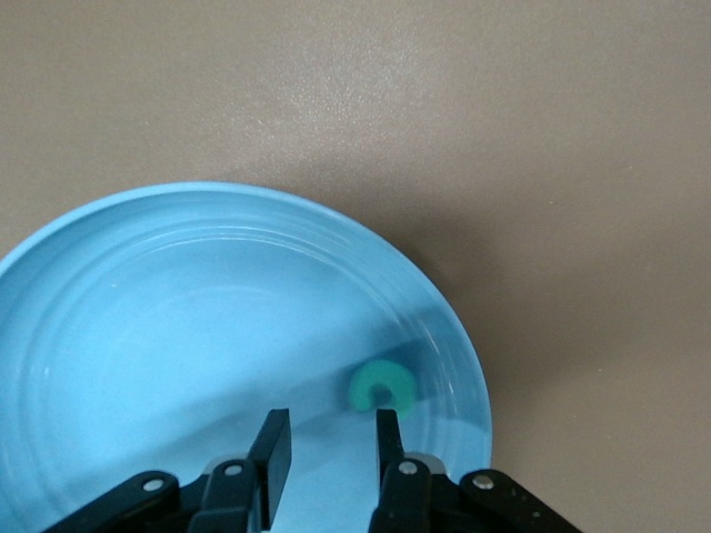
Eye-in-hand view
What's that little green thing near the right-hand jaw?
A small curved, C-shaped piece
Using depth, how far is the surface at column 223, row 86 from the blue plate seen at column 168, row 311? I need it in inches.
3.4 inches
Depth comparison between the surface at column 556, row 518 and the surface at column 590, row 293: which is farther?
the surface at column 590, row 293
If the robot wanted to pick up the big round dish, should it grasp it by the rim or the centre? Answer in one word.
Rim
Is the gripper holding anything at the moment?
No, its black jaws are open with nothing gripped between them.
